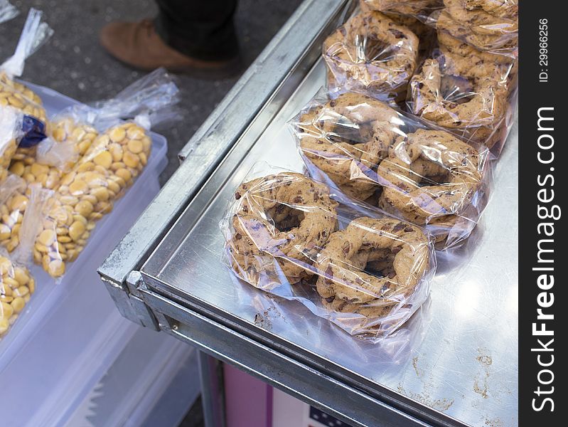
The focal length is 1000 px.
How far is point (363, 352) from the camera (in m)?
0.865
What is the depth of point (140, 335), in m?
1.258
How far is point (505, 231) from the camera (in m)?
0.936
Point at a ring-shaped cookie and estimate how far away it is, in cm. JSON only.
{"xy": [376, 254], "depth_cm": 88.6}
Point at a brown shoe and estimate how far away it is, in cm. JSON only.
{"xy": [158, 52], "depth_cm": 185.1}
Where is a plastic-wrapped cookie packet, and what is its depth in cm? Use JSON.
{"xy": [326, 254], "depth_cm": 86.4}
